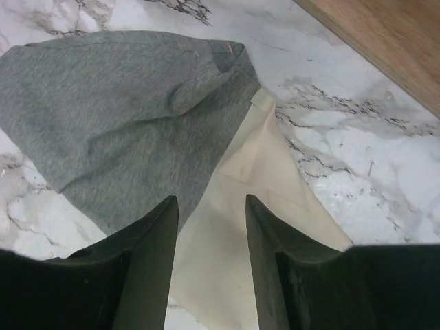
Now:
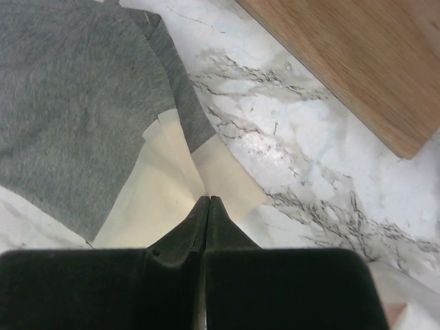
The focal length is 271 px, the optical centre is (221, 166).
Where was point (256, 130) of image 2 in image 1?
[346, 169]
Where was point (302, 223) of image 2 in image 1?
hidden
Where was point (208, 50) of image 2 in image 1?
[293, 79]
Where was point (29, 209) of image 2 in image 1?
[98, 234]
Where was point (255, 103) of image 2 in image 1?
[345, 137]
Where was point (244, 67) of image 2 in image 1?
[333, 97]
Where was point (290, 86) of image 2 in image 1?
[391, 119]
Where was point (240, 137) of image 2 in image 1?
[325, 176]
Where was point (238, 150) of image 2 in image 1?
[322, 191]
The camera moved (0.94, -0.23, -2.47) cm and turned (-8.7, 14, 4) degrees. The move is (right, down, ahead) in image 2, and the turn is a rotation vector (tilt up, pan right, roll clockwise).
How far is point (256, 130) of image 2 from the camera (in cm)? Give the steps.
Match in image 1: (346, 169)
Lens distortion: small
With the camera's turn undone = (346, 169) rotated by (8.7, -14, -4) degrees = (272, 123)
Disparity in x = 272 − 256 = 16 px
Pixels from centre = 272 − 221 = 51 px
Depth = (focal length × move right − pixels from centre × move ahead) ÷ disparity = (271 × 0.94 − 51 × (-2.47)) ÷ 16 = (254.74 − (-125.97)) ÷ 16 = 380.71 ÷ 16 = 23.8 cm
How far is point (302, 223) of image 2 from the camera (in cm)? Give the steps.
Match in image 1: hidden, so can't triangulate
Depth ≈ 25.1 cm
